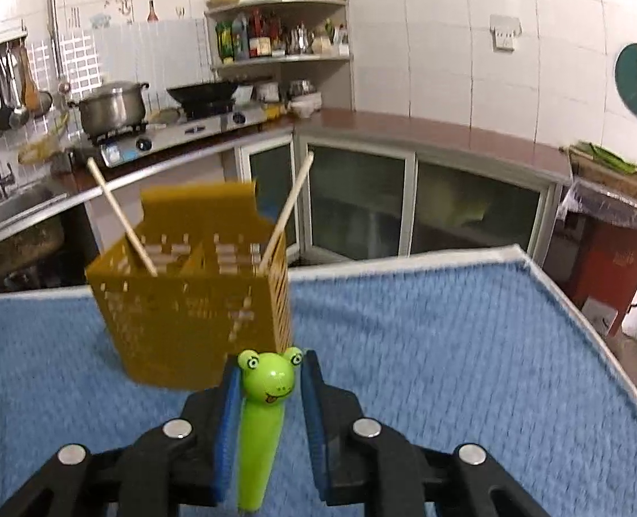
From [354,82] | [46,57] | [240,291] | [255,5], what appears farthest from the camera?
[354,82]

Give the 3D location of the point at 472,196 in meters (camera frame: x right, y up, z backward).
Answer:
(0.544, 0.217, -1.140)

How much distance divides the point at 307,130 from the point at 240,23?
77.4 cm

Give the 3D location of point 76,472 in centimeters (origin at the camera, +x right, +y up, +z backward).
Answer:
(-4.9, -4.5, -5.0)

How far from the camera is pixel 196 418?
0.081 metres

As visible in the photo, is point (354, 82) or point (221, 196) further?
point (354, 82)

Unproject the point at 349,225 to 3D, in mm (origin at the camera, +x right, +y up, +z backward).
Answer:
(138, 146, -1539)

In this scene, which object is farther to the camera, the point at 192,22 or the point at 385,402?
the point at 192,22

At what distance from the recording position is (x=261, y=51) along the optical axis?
1.544 metres

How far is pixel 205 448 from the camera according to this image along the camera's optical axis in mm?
70

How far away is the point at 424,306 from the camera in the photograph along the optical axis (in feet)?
1.292

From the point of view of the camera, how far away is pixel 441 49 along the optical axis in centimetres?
139.4

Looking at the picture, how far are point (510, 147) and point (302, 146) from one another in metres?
0.857

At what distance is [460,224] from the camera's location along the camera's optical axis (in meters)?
1.217

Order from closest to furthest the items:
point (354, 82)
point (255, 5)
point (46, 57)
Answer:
1. point (46, 57)
2. point (255, 5)
3. point (354, 82)

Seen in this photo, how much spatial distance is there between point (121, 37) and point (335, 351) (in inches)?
64.72

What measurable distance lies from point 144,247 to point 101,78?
55.70 inches

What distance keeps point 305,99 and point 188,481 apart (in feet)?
6.332

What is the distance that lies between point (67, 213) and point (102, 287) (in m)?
0.893

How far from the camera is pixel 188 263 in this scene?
0.902ft

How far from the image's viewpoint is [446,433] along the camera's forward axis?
0.250m

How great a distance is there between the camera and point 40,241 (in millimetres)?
802

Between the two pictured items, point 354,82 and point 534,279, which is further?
point 354,82
